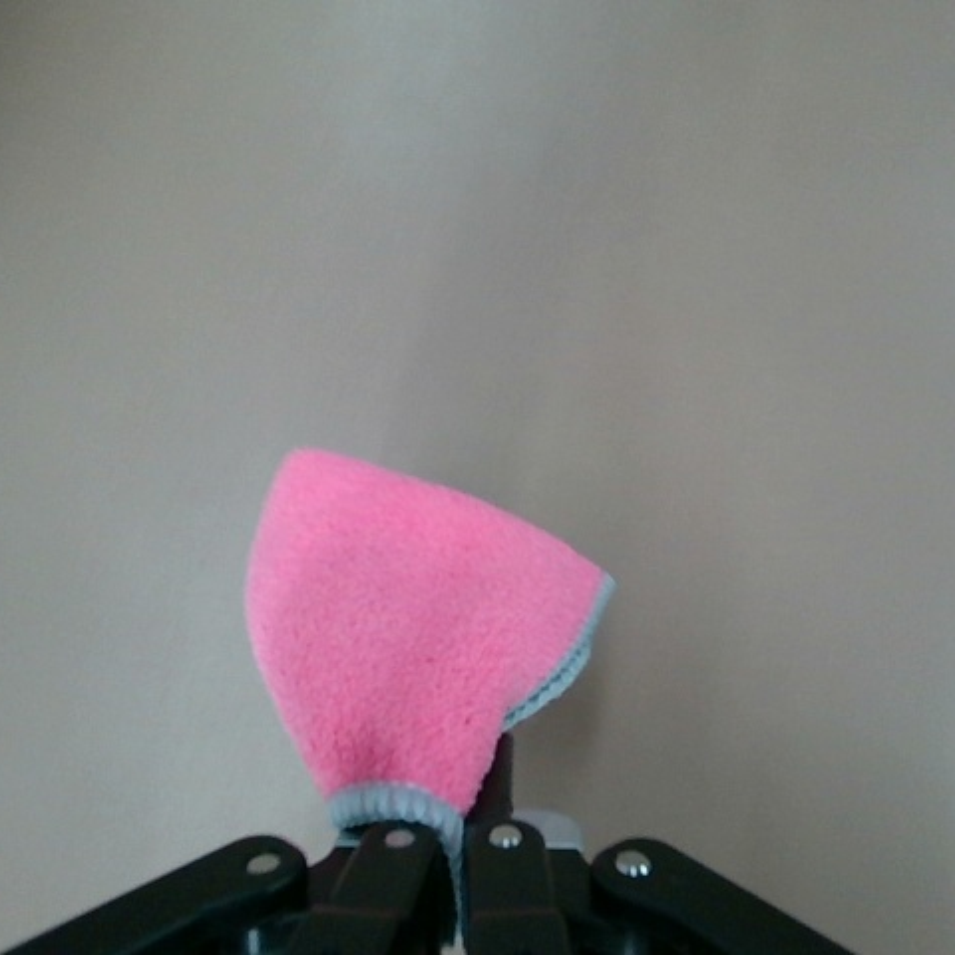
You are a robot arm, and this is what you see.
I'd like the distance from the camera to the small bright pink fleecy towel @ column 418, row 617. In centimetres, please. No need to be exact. 16 centimetres
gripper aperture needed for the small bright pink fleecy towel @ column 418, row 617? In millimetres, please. 67 millimetres
